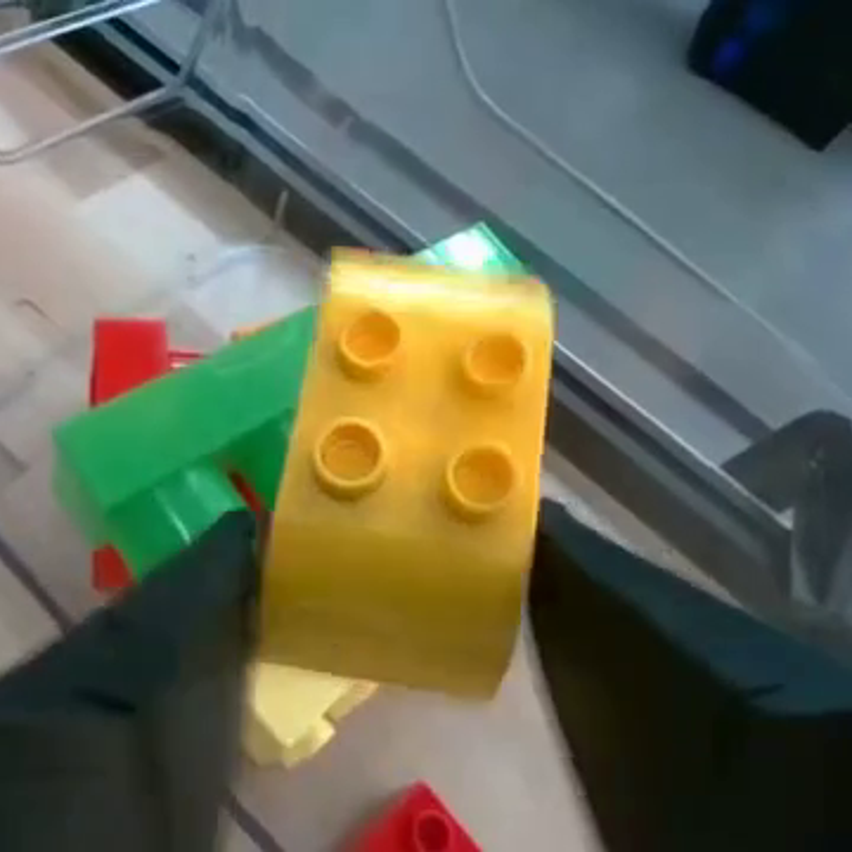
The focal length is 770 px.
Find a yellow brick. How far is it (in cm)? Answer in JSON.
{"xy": [396, 566], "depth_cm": 9.5}
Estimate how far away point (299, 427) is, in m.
0.098
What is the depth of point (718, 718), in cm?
6.0
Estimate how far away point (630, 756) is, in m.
0.074
